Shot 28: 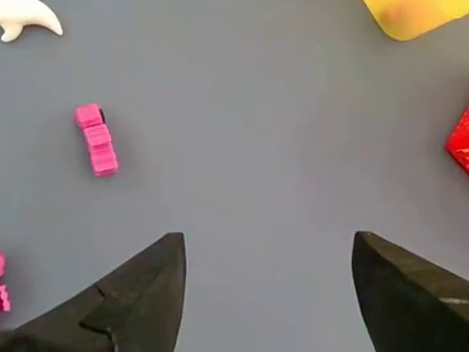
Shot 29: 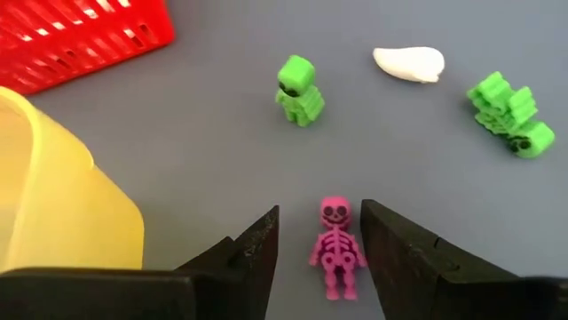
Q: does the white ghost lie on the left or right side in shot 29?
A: right
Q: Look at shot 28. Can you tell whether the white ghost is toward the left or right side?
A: left
